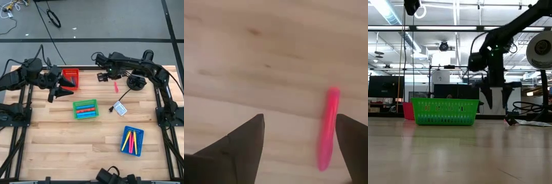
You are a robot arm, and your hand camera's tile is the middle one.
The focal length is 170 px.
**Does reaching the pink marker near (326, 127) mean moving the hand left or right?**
Right, that's it.

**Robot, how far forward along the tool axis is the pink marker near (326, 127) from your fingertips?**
About 0.044 m along the axis.

